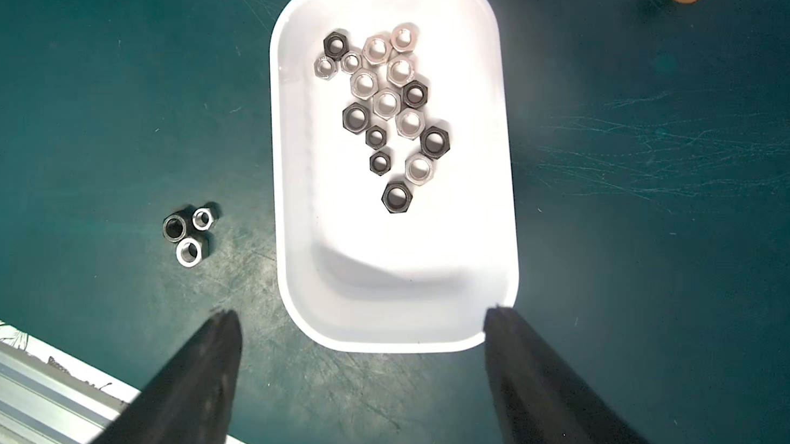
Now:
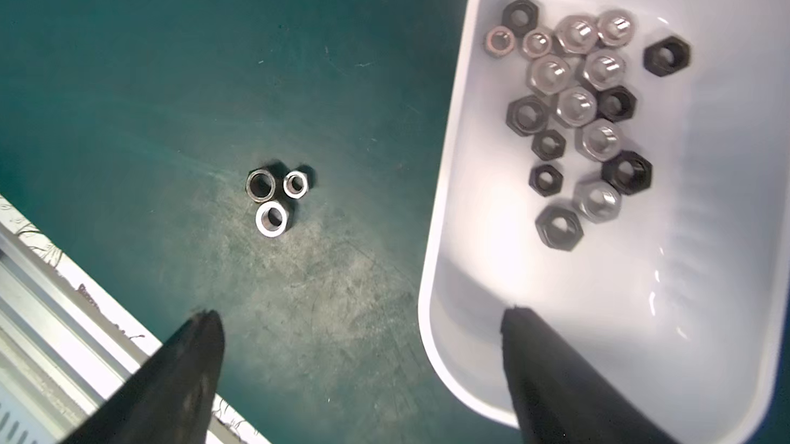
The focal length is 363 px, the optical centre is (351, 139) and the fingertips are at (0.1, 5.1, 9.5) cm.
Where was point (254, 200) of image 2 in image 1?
[172, 241]
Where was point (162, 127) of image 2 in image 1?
[89, 205]
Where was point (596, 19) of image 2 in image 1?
[389, 34]
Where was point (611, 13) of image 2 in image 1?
[398, 27]
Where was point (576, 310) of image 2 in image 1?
[419, 254]
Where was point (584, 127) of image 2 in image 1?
[396, 118]
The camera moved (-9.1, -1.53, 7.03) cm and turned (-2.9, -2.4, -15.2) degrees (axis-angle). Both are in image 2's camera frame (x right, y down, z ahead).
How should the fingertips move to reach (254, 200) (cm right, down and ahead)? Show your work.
Same point in image 1: (172, 241)
Lens distortion: small
Without the rotation = (172, 241) rotated by (2.9, 2.4, 15.2) degrees = (175, 173)
Parallax in x = 175 - 254 = -79 px
Pixels from centre = 175 - 351 = -176 px
Depth = (focal length * move right - pixels from centre * move ahead) / parallax = (363 * (-9.1) - (-176) * 7.03) / (-79) = (-3303.3 - (-1237.28)) / (-79) = -2066.02 / (-79) = 26.2 cm
Right of the camera: about -7.0 cm
Down from the camera: about 4.1 cm
From the fingertips = (right, down, depth) - fingertips = (-7.0, 4.1, 26.2) - (0.1, 5.1, 9.5) = (-7.1, -1.0, 16.7) cm
Between the fingers? no
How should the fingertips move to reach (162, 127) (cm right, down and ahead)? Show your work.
Same point in image 1: (89, 205)
Lens distortion: small
Without the rotation = (89, 205) rotated by (2.9, 2.4, 15.2) degrees = (107, 118)
Parallax in x = 107 - 162 = -55 px
Pixels from centre = 107 - 351 = -244 px
Depth = (focal length * move right - pixels from centre * move ahead) / parallax = (363 * (-9.1) - (-244) * 7.03) / (-55) = (-3303.3 - (-1715.32)) / (-55) = -1587.98 / (-55) = 28.9 cm
Right of the camera = (x - centre x) * depth / focal length = (162 - 351) * 28.9 / 363 = -15.0 cm
Down from the camera = (y - centre y) * depth / focal length = (127 - 139) * 28.9 / 363 = -1.0 cm
From the fingertips = (right, down, depth) - fingertips = (-15.0, -1.0, 28.9) - (0.1, 5.1, 9.5) = (-15.1, -6.1, 19.4) cm
Between the fingers? no
